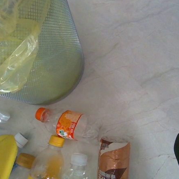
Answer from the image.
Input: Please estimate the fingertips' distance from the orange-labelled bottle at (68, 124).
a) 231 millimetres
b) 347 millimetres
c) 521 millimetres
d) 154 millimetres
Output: a
